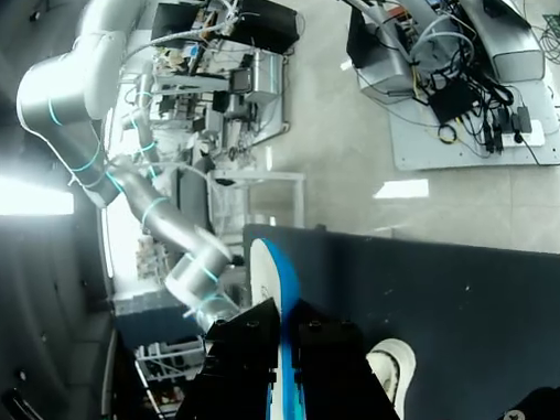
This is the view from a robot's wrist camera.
* **farthest of the insole at <275, 279> and point <372, 168>:** point <372, 168>
* **z offset point <104, 315> from point <432, 265>:** 333.8 cm
* **less depth (point <390, 379> vs point <366, 254>):** point <390, 379>
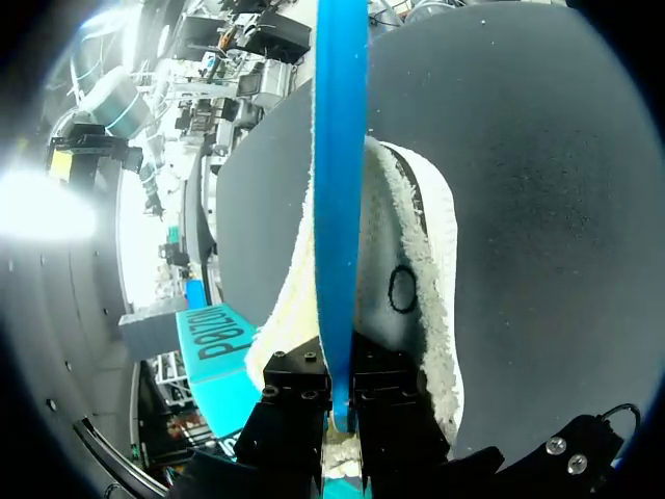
* **farthest of point <517, 177> and the insole at <341, 156>:** point <517, 177>
* **z offset point <250, 151> from point <347, 71>:** 30.6 cm
* **less depth (point <185, 392> vs point <498, 409>):** point <498, 409>
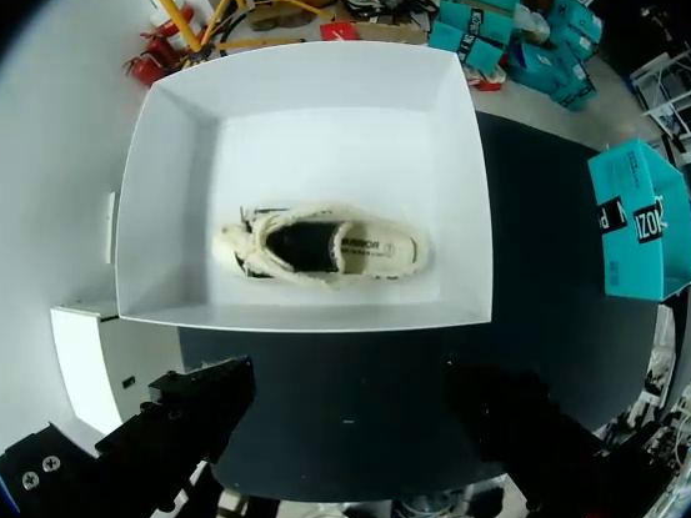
* **farthest of point <475, 152> and the cream shoe at <325, 246>:** the cream shoe at <325, 246>
* **less depth (point <141, 231> vs the white box at <166, 189>):** point <141, 231>
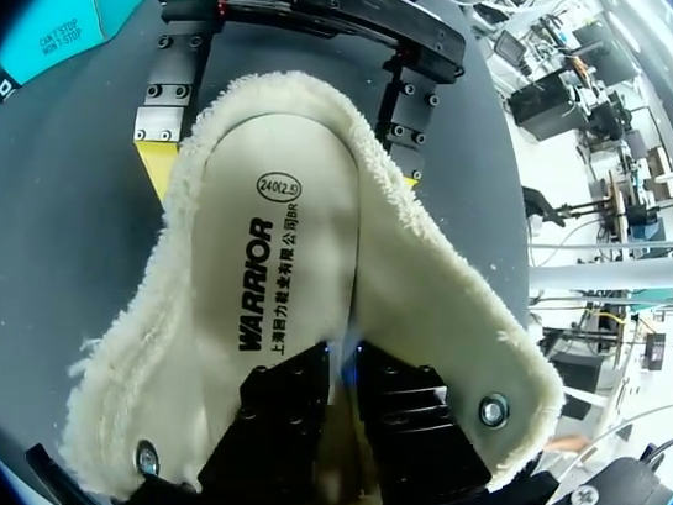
* **farthest of point <509, 257> and point <187, 142>:** point <509, 257>
* **less depth (point <552, 162> vs point <326, 232>):** point <326, 232>
